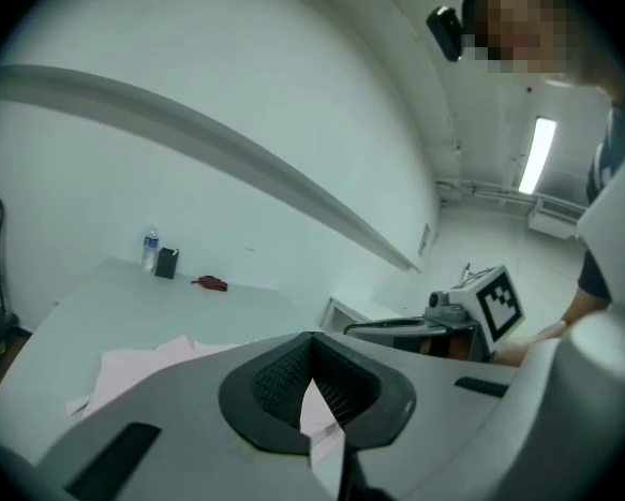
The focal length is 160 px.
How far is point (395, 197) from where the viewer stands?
1.496 m

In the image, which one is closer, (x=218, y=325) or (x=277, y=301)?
(x=218, y=325)

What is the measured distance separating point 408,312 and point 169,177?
3.848 meters

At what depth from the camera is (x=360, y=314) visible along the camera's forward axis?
1.220 metres

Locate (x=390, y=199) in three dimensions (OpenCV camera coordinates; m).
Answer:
(0.754, -0.499, 1.445)

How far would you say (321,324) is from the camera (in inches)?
58.10

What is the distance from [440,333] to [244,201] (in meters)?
0.906

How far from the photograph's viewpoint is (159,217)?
22.25 inches

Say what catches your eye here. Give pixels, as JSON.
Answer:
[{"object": "garment", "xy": [138, 369]}]

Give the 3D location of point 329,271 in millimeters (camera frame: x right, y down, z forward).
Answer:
(147, 183, 1362)

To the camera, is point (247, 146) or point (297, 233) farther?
point (297, 233)

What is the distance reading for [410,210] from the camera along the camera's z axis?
5.952 feet

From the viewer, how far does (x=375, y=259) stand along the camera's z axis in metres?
1.803

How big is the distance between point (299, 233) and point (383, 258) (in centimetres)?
129.8

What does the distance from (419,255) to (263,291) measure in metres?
2.649

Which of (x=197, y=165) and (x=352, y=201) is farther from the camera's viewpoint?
(x=352, y=201)

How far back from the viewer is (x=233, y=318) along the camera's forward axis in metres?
0.567

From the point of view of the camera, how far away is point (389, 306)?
8.230 feet
